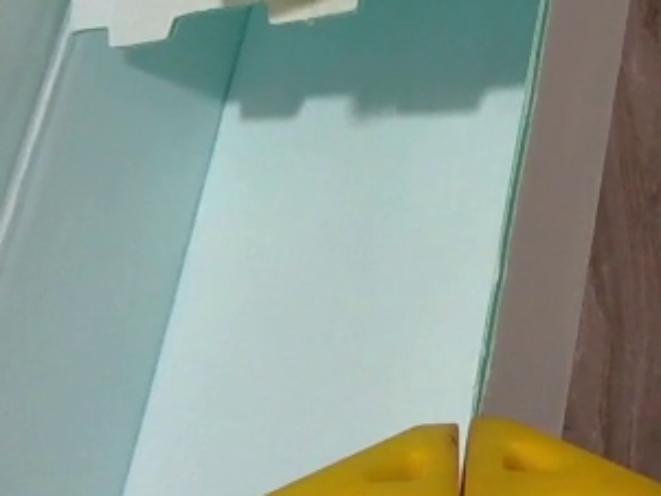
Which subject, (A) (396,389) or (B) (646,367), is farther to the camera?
(B) (646,367)

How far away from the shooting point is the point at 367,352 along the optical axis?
16.5 cm

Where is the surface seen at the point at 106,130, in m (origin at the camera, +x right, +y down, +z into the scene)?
(-0.046, -0.025, 0.185)

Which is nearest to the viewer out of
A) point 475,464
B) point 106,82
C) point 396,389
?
point 475,464

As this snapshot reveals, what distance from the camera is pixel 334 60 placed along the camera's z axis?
0.600 feet

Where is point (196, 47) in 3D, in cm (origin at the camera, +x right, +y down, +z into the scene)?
(-3.0, -4.6, 19.6)

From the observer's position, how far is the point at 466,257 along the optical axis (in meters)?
0.15

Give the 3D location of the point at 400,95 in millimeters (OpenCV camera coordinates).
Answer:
(14, -30, 169)

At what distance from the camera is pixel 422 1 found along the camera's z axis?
6.60 inches

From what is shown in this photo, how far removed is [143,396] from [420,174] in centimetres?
8.2

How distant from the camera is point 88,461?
0.19 metres

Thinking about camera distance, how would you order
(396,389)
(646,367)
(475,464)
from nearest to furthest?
(475,464) < (396,389) < (646,367)

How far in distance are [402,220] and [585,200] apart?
4.4 centimetres

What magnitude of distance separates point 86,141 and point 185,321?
1.76 inches

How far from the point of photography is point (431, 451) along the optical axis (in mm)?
85

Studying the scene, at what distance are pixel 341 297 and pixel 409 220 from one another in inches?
0.85

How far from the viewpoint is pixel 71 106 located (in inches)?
7.07

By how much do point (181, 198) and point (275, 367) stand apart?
0.04 meters

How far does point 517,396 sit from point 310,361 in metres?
0.07

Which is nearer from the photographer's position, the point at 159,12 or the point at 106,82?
the point at 159,12

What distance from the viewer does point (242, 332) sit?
188 mm

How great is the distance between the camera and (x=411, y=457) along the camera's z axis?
0.281ft

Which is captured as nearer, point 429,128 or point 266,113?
point 429,128
